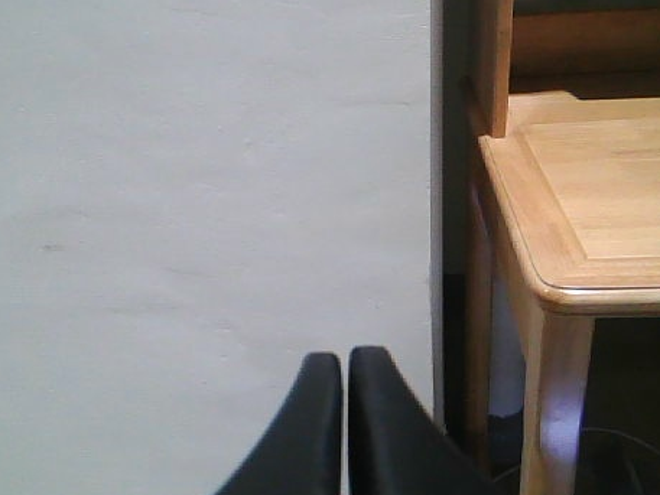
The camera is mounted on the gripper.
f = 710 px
**What's farther from the viewpoint: point 627,41 or point 38,114? Format: JSON**
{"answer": "point 627,41"}

**From this vantage point, how far off is point 254,241 in millimeters? Format: JSON**
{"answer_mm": 821}

**Would you say point 101,370 is behind point 278,452, depth-wise, from the camera's view? Format: JSON**
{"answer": true}

**Distance of point 626,104 from the lens in millimeters? Format: JSON**
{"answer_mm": 814}

**Looking at this photo, what's the depth of point 127,139 in millimeters? Format: JSON**
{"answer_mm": 766}

**If you measured straight from point 127,139 to point 627,41 with a ruler, what would you get in millimeters? Format: JSON**
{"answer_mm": 631}

**Based on this photo, what's the distance between point 278,452 and point 254,241 in millimeters? Format: JSON**
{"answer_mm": 739}

